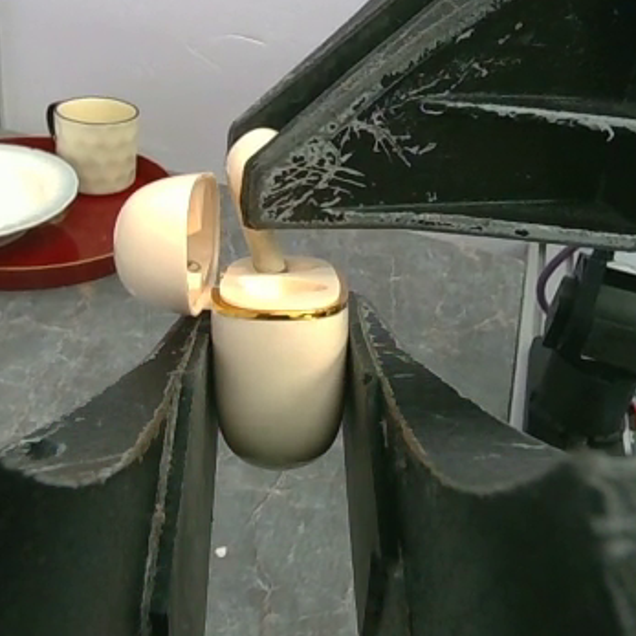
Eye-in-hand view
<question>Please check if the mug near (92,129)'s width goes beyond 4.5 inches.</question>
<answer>No.</answer>
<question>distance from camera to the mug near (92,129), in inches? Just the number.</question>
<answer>29.1</answer>
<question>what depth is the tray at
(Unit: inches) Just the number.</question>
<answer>26.6</answer>
